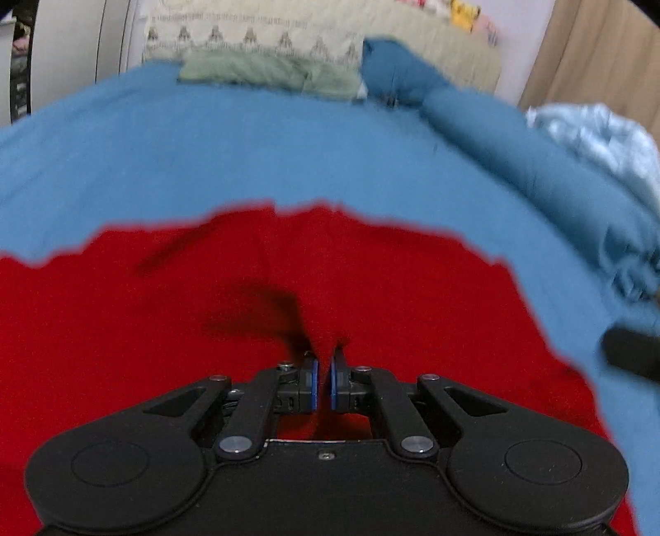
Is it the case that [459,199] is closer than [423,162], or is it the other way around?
[459,199]

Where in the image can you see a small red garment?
(370, 288)

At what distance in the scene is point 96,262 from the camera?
17.2 centimetres

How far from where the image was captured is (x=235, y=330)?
0.537 ft

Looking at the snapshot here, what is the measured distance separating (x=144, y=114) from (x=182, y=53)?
3.051 ft

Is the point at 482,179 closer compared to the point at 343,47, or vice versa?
the point at 482,179

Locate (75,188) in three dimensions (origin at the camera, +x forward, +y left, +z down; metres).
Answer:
(0.236, 0.269, -0.107)

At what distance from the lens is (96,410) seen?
0.109 meters

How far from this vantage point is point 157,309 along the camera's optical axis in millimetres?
162

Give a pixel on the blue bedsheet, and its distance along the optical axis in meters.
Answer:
(205, 155), 0.350 meters

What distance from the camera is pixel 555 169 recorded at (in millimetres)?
490

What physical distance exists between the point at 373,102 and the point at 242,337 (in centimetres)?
117.2

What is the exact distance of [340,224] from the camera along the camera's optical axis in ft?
0.847

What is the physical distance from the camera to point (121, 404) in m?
0.117

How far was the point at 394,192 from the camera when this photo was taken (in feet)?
1.314

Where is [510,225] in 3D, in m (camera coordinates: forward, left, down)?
(0.453, -0.317, -0.108)

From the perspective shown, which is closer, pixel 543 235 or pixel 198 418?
pixel 198 418

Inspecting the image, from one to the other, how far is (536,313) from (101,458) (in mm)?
370

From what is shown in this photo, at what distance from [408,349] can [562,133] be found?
2.557 feet
